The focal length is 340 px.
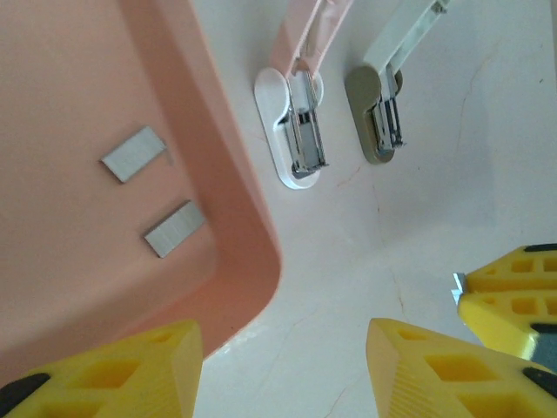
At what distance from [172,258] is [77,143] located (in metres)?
0.061

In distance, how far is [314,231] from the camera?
0.208 meters

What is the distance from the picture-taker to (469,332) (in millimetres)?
324

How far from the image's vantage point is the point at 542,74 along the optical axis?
1.492 feet

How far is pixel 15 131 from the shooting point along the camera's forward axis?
0.122 m

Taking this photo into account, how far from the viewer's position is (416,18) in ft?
0.581

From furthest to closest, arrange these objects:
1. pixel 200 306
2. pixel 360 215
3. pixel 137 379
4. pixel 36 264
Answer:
pixel 360 215
pixel 200 306
pixel 36 264
pixel 137 379

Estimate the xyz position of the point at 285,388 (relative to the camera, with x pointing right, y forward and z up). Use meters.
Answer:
(0.003, 0.193, -0.102)

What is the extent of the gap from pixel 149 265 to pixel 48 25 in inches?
3.95

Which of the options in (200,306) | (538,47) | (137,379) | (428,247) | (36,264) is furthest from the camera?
(538,47)

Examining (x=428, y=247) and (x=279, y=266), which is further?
(x=428, y=247)

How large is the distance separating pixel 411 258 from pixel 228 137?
0.196 m

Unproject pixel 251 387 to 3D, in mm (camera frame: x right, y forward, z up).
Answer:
(-14, 180, -94)

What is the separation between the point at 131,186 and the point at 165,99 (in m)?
0.040

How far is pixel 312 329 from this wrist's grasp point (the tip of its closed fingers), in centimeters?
12.0

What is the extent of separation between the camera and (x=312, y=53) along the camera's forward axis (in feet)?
0.548

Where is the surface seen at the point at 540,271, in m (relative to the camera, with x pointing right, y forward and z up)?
(0.126, 0.163, -0.030)

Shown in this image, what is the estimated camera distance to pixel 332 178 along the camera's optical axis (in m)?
0.217

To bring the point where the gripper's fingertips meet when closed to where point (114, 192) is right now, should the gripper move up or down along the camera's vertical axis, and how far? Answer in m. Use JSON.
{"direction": "up", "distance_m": 0.042}

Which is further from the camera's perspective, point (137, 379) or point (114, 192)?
point (114, 192)

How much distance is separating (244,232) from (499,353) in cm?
9.9

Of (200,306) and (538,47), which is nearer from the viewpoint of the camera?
(200,306)

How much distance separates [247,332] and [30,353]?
9.3cm

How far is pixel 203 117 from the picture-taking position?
5.30 inches

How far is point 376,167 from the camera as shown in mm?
244

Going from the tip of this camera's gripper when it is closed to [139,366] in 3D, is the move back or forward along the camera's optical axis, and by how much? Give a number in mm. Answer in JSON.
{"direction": "back", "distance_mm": 26}

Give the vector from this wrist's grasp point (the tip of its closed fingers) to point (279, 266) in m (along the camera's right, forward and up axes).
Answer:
(-0.001, 0.044, 0.011)
